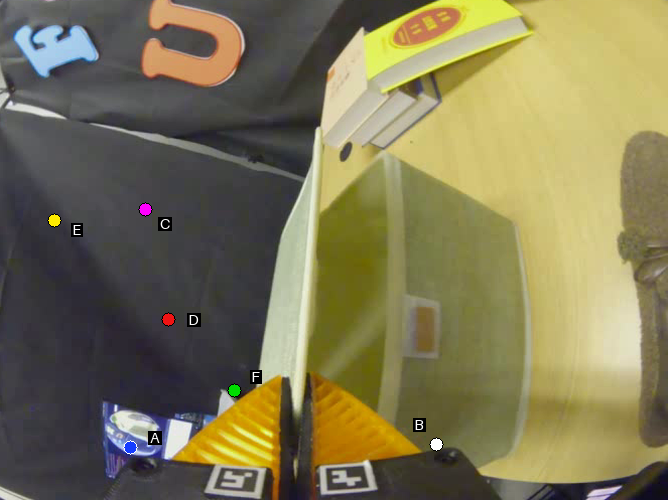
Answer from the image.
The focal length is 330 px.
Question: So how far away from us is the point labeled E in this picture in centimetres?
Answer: Roughly 88.9 centimetres.

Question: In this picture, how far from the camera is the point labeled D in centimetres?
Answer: It's roughly 107.4 centimetres from the lens.

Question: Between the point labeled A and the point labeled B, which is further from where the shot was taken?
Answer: It's the point labeled A.

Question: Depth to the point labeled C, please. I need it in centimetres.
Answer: It's 101.2 centimetres away.

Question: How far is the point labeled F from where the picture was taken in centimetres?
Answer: Estimated at 115.4 centimetres.

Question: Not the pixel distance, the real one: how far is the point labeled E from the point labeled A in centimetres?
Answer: I get 96.9 centimetres.

